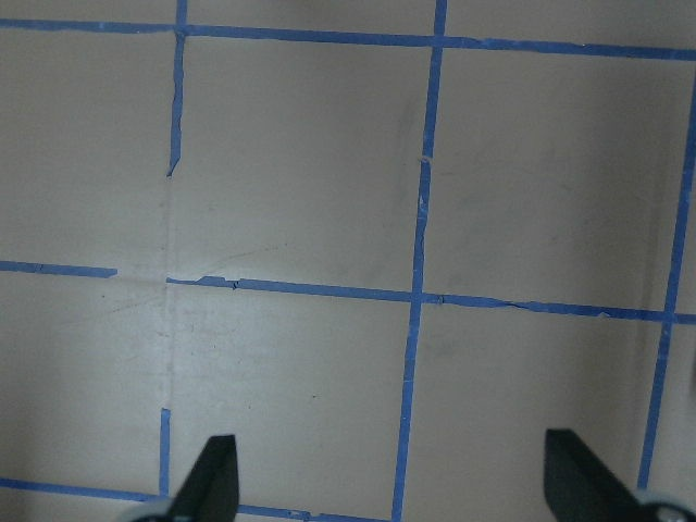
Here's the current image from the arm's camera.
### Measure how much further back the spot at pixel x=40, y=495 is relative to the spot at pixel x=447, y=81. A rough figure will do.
78 millimeters

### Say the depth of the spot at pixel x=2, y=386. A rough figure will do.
536 millimeters

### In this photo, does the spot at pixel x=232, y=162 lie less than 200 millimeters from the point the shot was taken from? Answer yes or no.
no

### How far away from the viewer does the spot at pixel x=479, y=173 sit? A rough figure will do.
477 millimeters

